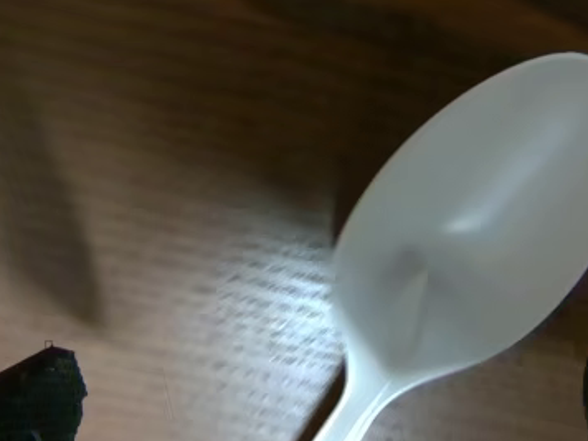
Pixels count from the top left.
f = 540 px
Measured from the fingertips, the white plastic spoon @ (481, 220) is 4 cm away.
